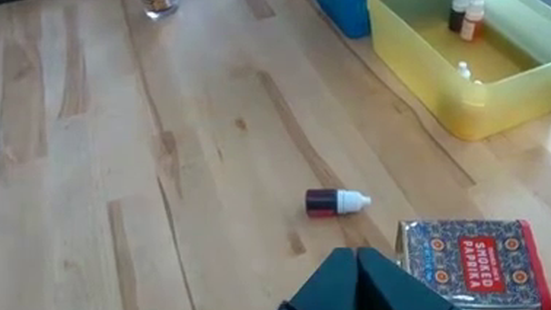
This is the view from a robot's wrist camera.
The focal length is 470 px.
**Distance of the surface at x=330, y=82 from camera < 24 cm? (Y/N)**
N.

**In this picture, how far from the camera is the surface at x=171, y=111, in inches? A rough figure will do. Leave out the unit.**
18

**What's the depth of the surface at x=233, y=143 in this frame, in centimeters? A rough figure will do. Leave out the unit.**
43

